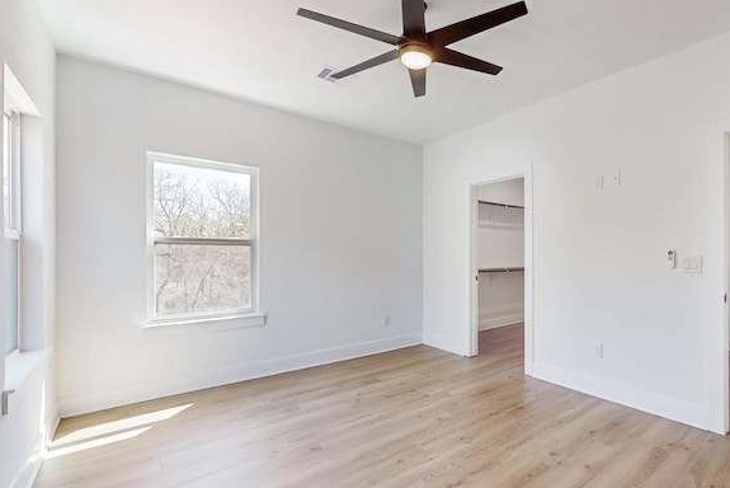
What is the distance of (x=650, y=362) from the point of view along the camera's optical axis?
280 centimetres

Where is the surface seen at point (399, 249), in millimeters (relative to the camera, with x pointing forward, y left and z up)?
(4832, -457, -81)

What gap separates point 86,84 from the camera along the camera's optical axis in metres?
3.02

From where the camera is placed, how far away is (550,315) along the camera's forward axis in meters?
3.51

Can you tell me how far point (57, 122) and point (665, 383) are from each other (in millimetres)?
5016

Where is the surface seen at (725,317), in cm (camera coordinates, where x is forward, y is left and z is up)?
(244, -249, -51)

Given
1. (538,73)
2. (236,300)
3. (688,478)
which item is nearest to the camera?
(688,478)

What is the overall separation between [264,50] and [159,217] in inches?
67.1

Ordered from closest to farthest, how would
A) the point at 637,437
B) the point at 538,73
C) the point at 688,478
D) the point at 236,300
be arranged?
the point at 688,478
the point at 637,437
the point at 538,73
the point at 236,300

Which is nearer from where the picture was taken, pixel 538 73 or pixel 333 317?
pixel 538 73

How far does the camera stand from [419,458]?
222 cm

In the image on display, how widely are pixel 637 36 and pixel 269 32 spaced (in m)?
2.51

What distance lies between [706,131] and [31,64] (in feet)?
14.3

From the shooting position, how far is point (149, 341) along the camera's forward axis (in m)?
3.22

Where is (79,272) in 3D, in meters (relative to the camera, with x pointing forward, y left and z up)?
(2.97, 2.21, -0.23)

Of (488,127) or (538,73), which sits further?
(488,127)

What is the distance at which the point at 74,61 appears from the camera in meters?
2.98

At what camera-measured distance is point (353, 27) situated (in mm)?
1966

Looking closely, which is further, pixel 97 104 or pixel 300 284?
pixel 300 284

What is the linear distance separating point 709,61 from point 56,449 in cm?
511

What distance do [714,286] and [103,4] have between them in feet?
14.4

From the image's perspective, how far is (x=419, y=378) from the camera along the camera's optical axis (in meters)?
3.65

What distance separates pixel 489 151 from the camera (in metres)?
4.15
